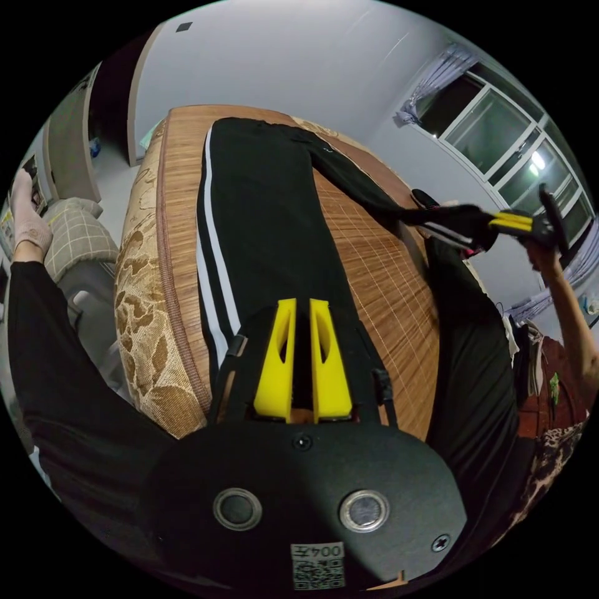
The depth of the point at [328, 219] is 39.3 cm.
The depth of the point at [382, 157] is 132.2 cm.
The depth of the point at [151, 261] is 19.0 cm.
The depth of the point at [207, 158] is 31.1 cm.
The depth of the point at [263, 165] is 36.3 cm.
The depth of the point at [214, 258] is 22.5 cm.
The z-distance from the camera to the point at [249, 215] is 28.0 cm.
